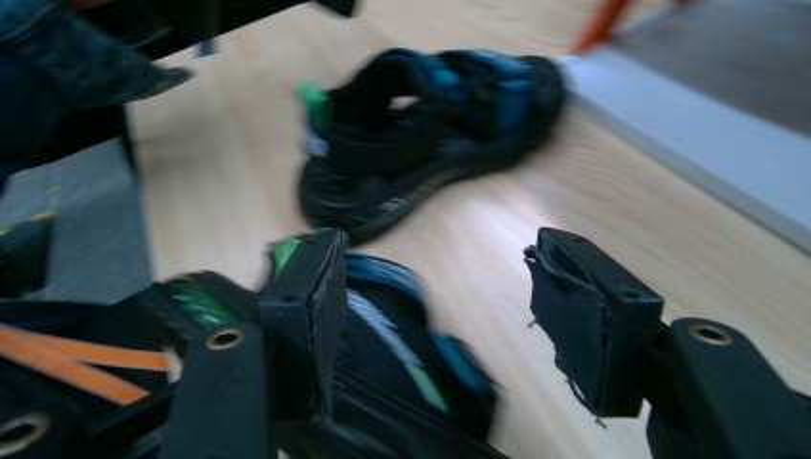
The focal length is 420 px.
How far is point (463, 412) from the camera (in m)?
0.14
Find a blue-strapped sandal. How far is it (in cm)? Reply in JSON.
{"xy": [437, 119], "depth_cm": 22.0}
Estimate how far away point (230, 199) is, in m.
0.30
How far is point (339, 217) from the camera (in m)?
0.23
